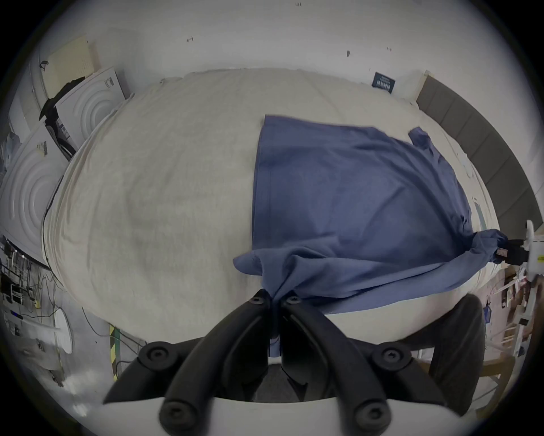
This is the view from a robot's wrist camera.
> How far into the scene is the surface at [300, 138], counting from the camera? No need to be exact.
27 centimeters
> Which is nearer in depth, the surface at [343, 91] or the surface at [369, 199]?
The surface at [369, 199]
> The surface at [287, 203] and the surface at [260, 82]: which of them is farther from the lens?
The surface at [260, 82]
> Can you tell how far the surface at [261, 218] is from the camera? No need to be exact.
21 centimeters
> i need the depth for the surface at [171, 132]
No need to be exact.
29 centimeters
